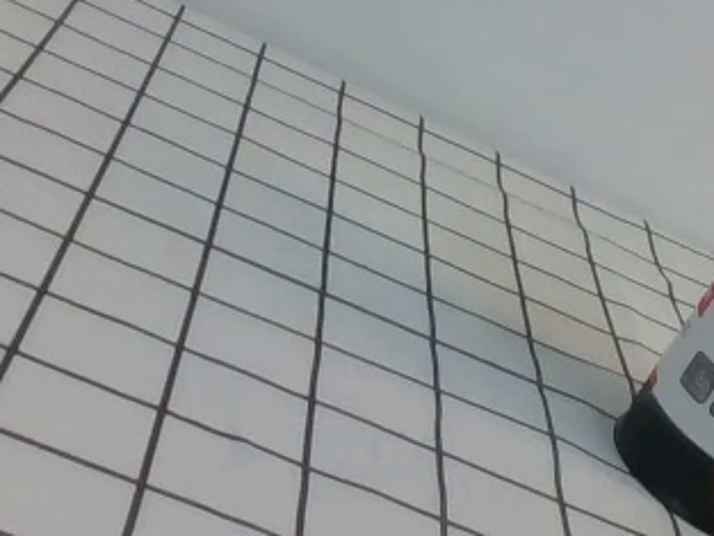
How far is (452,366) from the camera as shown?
0.534 m

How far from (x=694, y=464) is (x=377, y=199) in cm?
21.4

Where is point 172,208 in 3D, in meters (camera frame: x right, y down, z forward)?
(-0.073, -0.023, 0.545)

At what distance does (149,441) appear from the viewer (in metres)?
0.406

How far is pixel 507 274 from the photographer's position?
637 millimetres

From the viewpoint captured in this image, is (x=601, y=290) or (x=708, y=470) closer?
(x=708, y=470)

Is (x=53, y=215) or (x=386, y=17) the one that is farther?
(x=386, y=17)

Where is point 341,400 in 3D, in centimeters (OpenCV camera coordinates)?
(-0.6, 4.6, 47.5)

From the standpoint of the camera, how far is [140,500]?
1.253 ft

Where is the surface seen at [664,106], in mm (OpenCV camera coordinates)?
(174, -92, 780)

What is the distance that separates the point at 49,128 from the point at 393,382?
0.177 metres

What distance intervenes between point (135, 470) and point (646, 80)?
1.551 ft

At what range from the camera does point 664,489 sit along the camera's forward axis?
0.506 meters

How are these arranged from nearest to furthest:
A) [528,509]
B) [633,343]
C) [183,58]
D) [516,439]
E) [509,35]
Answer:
[528,509]
[516,439]
[633,343]
[183,58]
[509,35]

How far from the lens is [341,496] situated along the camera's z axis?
426 mm

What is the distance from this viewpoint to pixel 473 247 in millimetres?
649

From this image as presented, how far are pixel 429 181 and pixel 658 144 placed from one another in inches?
6.50

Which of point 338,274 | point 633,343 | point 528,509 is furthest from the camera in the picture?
point 633,343

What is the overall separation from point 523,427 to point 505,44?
0.316 m

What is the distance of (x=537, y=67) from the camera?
775 millimetres

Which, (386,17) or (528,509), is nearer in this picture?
(528,509)

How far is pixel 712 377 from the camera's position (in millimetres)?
489

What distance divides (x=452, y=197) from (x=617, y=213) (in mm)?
139
